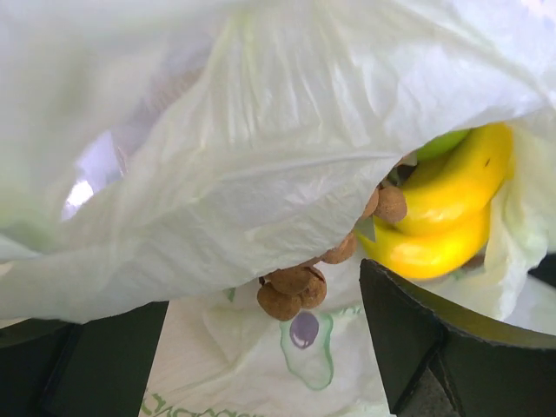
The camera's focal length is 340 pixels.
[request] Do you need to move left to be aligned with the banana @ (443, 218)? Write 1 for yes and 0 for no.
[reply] 0
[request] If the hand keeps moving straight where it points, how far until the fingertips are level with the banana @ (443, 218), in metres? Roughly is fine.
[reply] ~0.06 m
